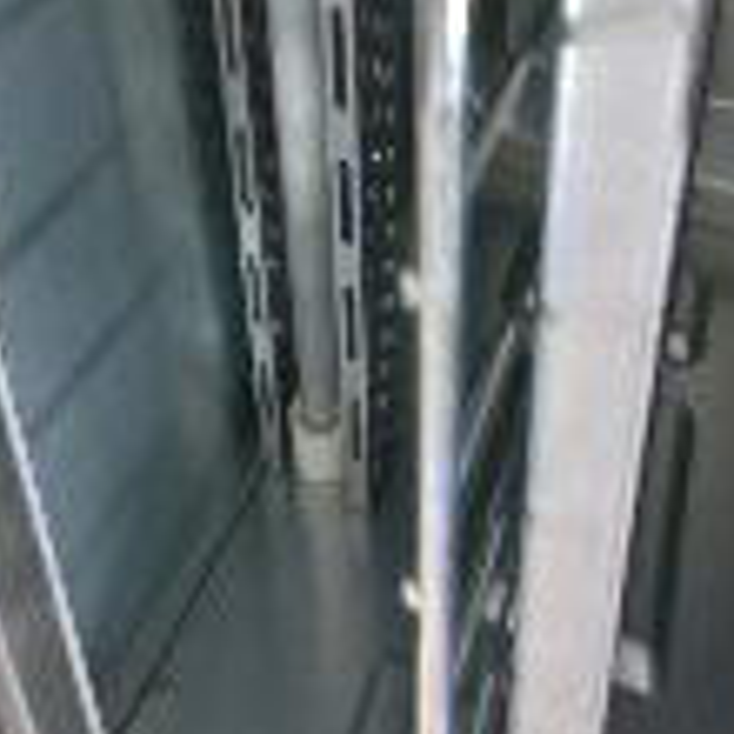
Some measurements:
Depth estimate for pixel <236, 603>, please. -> 19.4cm.
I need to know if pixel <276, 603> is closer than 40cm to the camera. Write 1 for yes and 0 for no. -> 1
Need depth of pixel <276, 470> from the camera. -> 21.5cm.
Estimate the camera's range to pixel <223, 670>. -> 18.5cm.
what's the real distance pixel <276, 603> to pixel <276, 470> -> 3.0cm.
